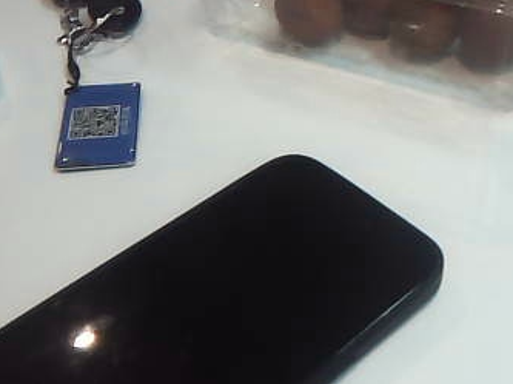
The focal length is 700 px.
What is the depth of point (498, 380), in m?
0.20
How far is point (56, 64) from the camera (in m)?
0.32
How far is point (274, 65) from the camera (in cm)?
31.1
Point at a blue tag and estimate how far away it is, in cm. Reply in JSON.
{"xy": [99, 133], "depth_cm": 27.7}
